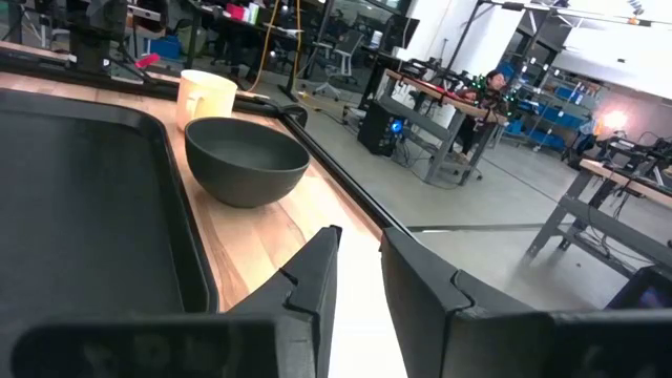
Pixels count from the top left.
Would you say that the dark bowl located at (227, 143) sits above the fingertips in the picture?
Yes.

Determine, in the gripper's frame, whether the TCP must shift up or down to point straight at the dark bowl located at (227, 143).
Go down.

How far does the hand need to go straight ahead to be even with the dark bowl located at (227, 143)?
Close to 0.354 m.

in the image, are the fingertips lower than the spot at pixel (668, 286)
No.

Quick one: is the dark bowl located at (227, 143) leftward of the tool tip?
yes

